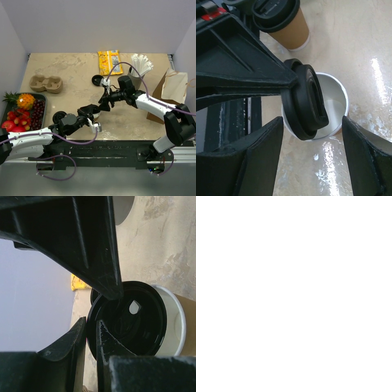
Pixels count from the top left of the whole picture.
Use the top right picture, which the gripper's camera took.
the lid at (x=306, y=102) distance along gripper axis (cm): 0.7
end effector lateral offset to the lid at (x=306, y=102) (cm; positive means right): -0.5
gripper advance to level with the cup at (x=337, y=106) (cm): 9.1
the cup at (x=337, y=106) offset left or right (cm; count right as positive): 4.2
